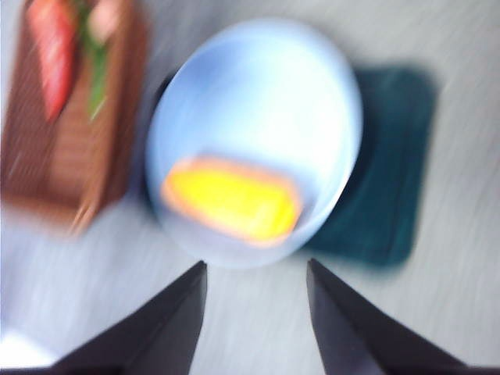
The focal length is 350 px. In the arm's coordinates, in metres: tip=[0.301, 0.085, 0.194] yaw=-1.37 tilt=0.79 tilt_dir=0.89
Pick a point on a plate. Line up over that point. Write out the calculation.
Plate: at (266, 94)
Going straight down, the gripper lands at: (374, 267)
Error right in the image ≈ -0.083 m
Error up in the image ≈ 0.149 m
Image right, in the arm's axes = (cos(yaw), sin(yaw)) = (cos(-1.37), sin(-1.37)) = (0.199, -0.980)
Image up, in the arm's axes = (-sin(yaw), cos(yaw)) = (0.980, 0.199)
Move = error right × image right + error up × image up = -0.083 × (0.199, -0.980) + 0.149 × (0.980, 0.199) = (0.130, 0.111) m
Target = tip + move = (0.301, 0.085) + (0.130, 0.111) = (0.431, 0.196) m
Length of the move = √(0.130² + 0.111²) = 0.171 m
Lined up before the move (within 0.02 m)? 0.171 ≥ 0.02, so no
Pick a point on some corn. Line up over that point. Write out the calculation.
Corn: at (232, 199)
Going straight down, the gripper lands at: (374, 267)
Error right in the image ≈ -0.093 m
Error up in the image ≈ 0.049 m
Image right, in the arm's axes = (cos(yaw), sin(yaw)) = (cos(-1.37), sin(-1.37)) = (0.199, -0.980)
Image up, in the arm's axes = (-sin(yaw), cos(yaw)) = (0.980, 0.199)
Move = error right × image right + error up × image up = -0.093 × (0.199, -0.980) + 0.049 × (0.980, 0.199) = (0.030, 0.101) m
Target = tip + move = (0.301, 0.085) + (0.030, 0.101) = (0.331, 0.186) m
Length of the move = √(0.030² + 0.101²) = 0.105 m
Lined up before the move (within 0.02 m)? 0.105 ≥ 0.02, so no
